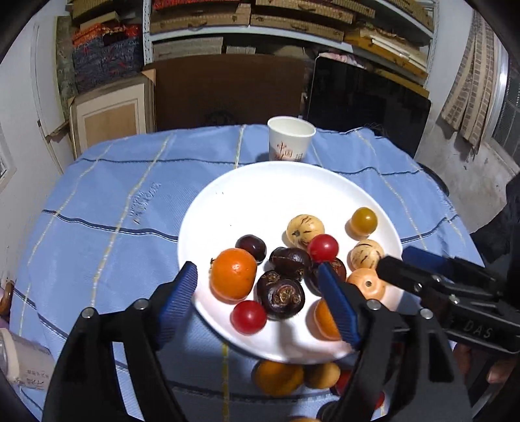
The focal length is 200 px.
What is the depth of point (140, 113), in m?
0.85
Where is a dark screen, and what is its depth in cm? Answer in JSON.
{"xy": [364, 97], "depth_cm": 89.5}
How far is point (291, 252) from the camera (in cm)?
17.2
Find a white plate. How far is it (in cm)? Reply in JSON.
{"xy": [260, 195], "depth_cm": 26.9}
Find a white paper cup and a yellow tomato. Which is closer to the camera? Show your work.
White paper cup: pixel (290, 139), depth ≈ 25.7 cm
Yellow tomato: pixel (364, 221), depth ≈ 21.6 cm
Depths: 21.6 < 25.7
Answer: yellow tomato
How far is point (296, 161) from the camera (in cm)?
29.0
